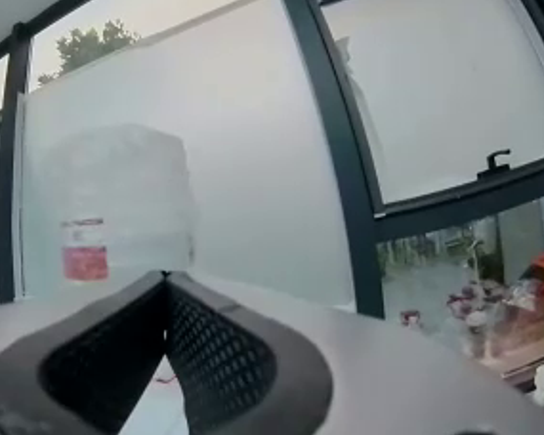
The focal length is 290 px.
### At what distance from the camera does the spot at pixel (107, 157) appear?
Roughly 39 cm.

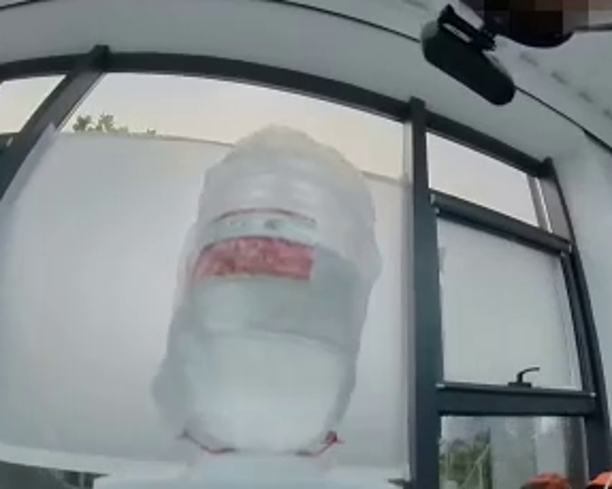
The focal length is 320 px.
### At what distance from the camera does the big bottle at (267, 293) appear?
Roughly 38 cm.

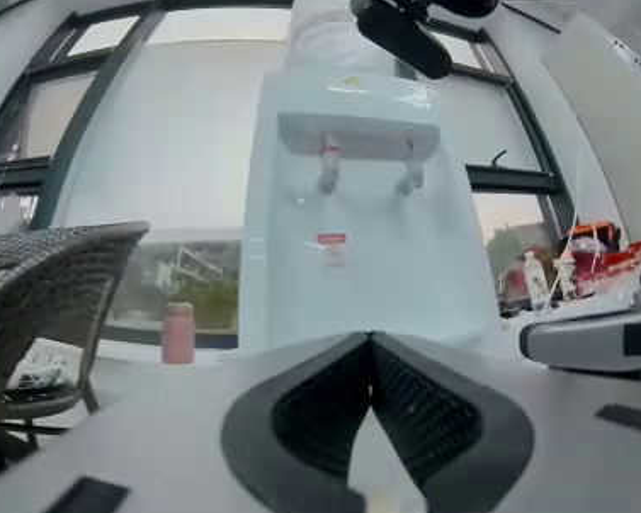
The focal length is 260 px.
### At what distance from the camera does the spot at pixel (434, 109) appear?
Roughly 33 cm.

